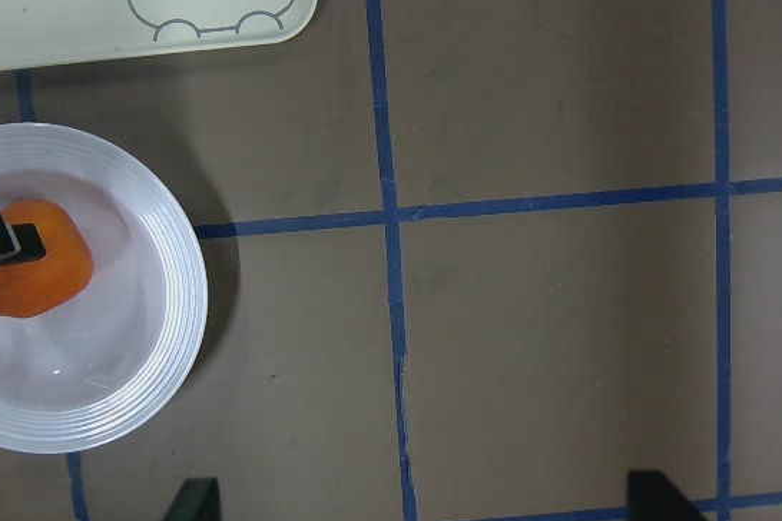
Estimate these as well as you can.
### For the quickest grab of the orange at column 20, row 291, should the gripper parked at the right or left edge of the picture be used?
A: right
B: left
B

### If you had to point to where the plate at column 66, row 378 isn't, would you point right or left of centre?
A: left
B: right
B

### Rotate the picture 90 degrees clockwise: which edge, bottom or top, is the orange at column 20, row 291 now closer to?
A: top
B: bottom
A

